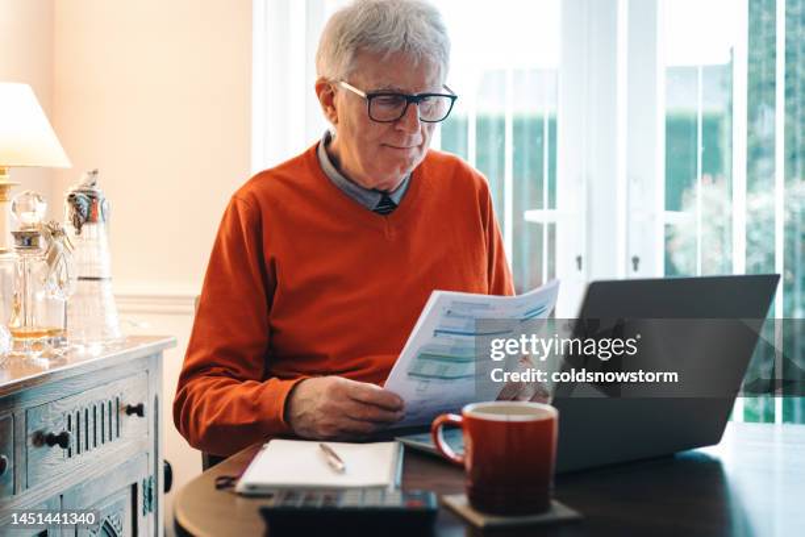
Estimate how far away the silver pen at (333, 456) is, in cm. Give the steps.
Edges: (319, 443), (344, 473)
True span parallel to the image plane ≈ 3.9 cm
Span in the image = √((344 − 319)² + (473 − 443)²) = 39 px
Focal length ≈ 920 px
Distance from the camera = focal length × true span / span in the image = 920 × 3.9 / 39 = 92.0 cm
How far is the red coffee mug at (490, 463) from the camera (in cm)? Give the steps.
Edges: (431, 437), (558, 437)
True span parallel to the image plane ≈ 10.9 cm
Span in the image = 558 − 431 = 127 px
Distance from the camera = focal length × true span / span in the image = 920 × 10.9 / 127 = 79.0 cm
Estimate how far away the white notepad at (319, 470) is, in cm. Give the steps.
Edges: (246, 467), (402, 467)
True span parallel to the image plane ≈ 15.5 cm
Span in the image = 402 − 246 = 156 px
Distance from the camera = focal length × true span / span in the image = 920 × 15.5 / 156 = 91.4 cm
